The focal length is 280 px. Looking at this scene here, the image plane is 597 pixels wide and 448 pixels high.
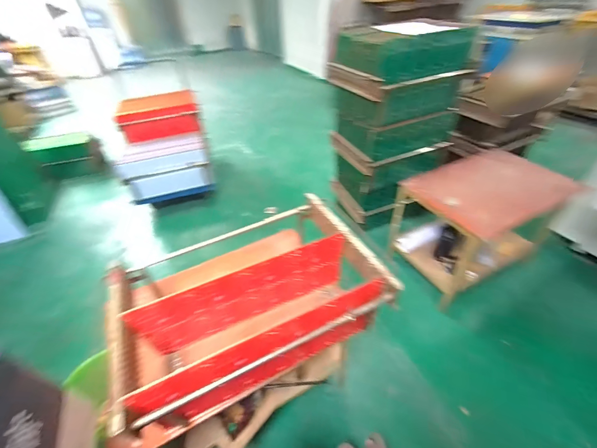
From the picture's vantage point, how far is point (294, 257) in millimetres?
699

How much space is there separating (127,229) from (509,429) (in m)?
2.505

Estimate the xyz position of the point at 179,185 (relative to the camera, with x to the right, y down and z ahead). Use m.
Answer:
(-0.797, -0.254, 1.845)

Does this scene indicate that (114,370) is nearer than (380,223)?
Yes

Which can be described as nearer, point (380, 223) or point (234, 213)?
point (380, 223)

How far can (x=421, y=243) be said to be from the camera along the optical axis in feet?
4.682

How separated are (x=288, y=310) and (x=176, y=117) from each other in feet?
5.932

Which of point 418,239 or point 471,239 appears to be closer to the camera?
point 471,239

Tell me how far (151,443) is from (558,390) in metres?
1.349

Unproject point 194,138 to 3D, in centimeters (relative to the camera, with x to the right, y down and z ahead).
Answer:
(-76.4, -62.7, 203.8)

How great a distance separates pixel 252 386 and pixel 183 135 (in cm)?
190.7

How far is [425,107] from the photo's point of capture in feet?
4.272

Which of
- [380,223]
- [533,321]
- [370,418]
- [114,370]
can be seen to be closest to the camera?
[114,370]

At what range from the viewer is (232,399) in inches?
25.10

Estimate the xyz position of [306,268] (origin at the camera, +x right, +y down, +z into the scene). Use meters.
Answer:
(0.023, 0.124, 0.761)

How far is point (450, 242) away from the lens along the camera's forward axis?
1.291 meters

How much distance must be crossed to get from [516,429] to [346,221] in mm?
1173

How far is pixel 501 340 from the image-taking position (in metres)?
1.222

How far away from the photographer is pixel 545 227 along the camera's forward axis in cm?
146.8

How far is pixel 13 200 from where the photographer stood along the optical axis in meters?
1.924

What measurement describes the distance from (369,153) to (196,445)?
1304mm

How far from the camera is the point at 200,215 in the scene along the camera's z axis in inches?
81.90

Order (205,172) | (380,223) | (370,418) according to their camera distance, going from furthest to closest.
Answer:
1. (205,172)
2. (380,223)
3. (370,418)
